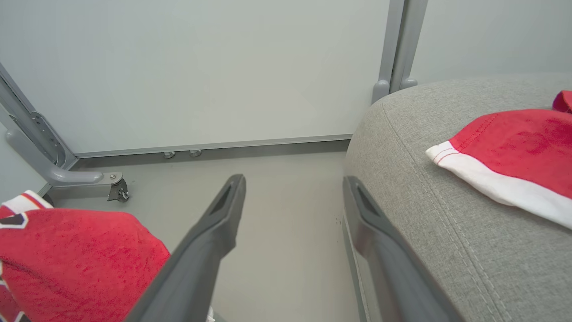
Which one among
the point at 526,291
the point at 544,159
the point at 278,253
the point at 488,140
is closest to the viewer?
the point at 526,291

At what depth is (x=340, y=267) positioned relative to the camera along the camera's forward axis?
20.58 inches

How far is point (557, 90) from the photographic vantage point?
0.935ft

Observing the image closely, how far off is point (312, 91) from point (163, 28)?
15.45 inches

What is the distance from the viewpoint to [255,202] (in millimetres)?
703

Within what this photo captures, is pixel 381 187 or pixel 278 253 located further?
pixel 278 253

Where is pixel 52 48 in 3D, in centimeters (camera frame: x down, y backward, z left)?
(-28.8, -61.7, 59.4)

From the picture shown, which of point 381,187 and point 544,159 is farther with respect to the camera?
point 381,187

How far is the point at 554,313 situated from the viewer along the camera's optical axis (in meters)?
0.128

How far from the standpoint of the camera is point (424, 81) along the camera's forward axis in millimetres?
658

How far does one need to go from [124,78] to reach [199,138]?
249mm

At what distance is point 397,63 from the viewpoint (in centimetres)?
63.6

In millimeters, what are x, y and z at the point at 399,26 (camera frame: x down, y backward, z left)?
(-312, -583, -264)

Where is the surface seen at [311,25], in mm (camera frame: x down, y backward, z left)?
(-311, -584, -60)

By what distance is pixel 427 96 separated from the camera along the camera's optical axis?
1.098ft

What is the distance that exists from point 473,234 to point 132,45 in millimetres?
759

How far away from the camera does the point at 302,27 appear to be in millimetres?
588

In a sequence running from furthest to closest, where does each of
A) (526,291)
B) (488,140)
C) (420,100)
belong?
(420,100)
(488,140)
(526,291)

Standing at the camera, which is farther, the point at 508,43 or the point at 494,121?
the point at 508,43

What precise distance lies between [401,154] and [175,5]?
0.580 m

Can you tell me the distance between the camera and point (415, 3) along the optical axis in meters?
0.552

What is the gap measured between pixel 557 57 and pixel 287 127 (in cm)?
73.5

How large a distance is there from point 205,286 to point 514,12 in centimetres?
82.4
